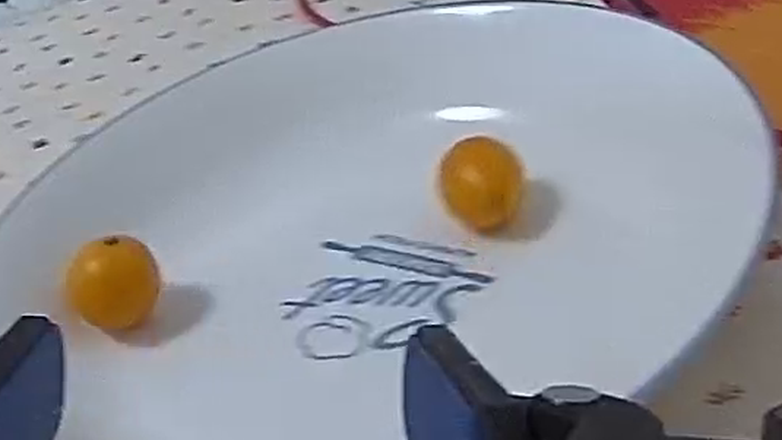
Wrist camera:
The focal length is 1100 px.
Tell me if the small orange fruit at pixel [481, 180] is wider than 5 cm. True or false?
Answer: False
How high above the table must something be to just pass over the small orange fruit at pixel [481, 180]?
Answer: Measured up from the table, the highest point of the small orange fruit at pixel [481, 180] is at 3.1 cm.
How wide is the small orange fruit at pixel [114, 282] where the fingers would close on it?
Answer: From the image, the width of the small orange fruit at pixel [114, 282] is estimated at 2.5 cm.
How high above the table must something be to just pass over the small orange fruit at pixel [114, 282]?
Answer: Measured up from the table, the highest point of the small orange fruit at pixel [114, 282] is at 3.1 cm.
